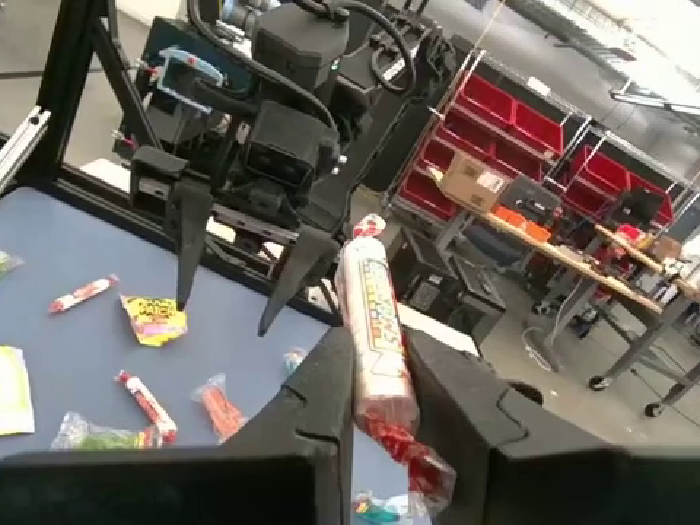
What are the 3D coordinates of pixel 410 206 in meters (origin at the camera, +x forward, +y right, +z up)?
(4.440, 0.558, 0.523)

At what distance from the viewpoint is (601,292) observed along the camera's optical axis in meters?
4.086

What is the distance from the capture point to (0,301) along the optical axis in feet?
1.383

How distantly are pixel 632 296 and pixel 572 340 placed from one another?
3.407 ft

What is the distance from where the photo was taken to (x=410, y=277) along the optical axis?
2.364m

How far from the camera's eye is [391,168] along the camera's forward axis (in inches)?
181.50

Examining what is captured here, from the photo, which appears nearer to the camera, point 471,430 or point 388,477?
point 471,430

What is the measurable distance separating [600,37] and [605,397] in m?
3.118

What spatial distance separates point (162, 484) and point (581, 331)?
4804mm

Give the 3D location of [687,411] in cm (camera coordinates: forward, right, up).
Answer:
(392.7, 276.0, -122.4)

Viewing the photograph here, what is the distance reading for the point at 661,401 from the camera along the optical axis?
366.1 centimetres

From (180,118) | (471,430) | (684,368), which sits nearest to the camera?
(471,430)

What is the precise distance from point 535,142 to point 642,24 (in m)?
1.303

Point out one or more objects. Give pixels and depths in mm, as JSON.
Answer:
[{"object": "pink-red stick candy", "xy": [372, 315], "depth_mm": 107}]

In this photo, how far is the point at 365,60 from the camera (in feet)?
1.512

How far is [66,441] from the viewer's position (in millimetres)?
342

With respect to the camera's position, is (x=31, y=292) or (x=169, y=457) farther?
(x=31, y=292)

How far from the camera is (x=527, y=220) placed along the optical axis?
3.192 meters
